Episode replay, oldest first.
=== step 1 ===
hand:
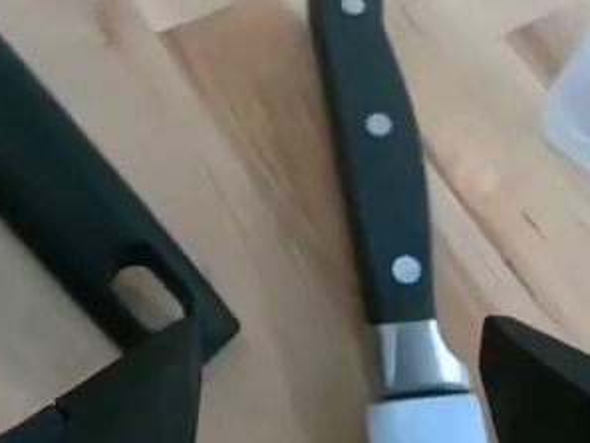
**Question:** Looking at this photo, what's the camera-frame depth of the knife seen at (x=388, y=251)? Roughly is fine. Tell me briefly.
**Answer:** About 145 mm.

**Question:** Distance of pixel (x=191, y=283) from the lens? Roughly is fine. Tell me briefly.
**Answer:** Looks like 138 mm.

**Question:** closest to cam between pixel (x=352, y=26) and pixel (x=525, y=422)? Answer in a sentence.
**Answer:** Pixel (x=525, y=422) is nearer.

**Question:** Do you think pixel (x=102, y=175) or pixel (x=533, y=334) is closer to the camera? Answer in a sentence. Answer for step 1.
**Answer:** Pixel (x=533, y=334) is closer.

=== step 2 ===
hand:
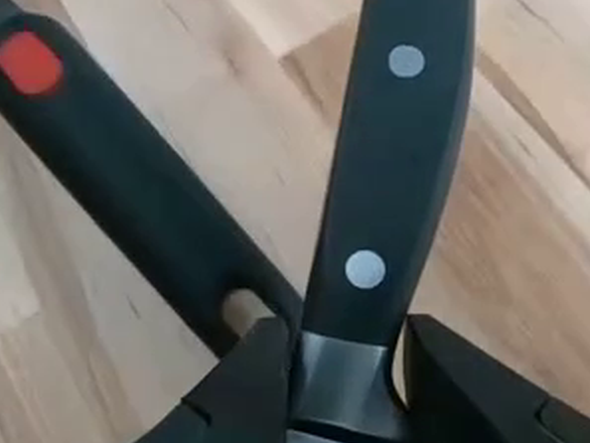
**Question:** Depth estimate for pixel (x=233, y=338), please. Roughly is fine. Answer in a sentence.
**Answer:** The depth is 145 mm.

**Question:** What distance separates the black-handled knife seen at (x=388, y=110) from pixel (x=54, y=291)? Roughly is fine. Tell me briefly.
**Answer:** Roughly 105 mm.

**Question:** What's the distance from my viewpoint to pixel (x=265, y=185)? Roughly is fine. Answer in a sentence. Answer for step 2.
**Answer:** Pixel (x=265, y=185) sits about 175 mm away.

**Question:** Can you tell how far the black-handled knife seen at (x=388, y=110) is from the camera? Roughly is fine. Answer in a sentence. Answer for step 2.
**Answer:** It's about 111 mm away.

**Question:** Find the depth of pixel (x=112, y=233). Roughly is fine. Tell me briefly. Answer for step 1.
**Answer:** Close to 135 mm.

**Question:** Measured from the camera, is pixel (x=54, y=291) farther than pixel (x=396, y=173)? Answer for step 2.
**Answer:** yep

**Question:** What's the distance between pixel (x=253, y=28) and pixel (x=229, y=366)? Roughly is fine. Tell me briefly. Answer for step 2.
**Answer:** About 136 mm, straight-line.

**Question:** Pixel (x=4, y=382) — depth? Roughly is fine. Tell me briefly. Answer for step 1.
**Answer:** Looks like 136 mm.

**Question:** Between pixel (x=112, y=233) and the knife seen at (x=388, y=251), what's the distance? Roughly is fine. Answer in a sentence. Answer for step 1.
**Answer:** It comes to 60 mm.

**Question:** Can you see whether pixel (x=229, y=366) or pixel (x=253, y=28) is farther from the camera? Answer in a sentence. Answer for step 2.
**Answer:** It would be pixel (x=253, y=28).

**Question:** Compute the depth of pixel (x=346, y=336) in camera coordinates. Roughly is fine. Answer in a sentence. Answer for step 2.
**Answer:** I'd say 102 mm.

